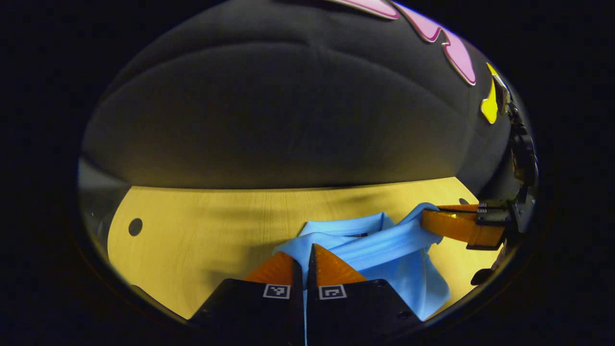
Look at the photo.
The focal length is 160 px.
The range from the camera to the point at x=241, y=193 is 10.3 in.
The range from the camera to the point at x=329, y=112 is 5.7 in.
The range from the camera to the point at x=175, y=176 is 7.9 in.
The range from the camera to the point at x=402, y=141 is 7.7 in.
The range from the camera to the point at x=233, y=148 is 6.8 in.
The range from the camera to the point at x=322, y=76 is 4.2 in.
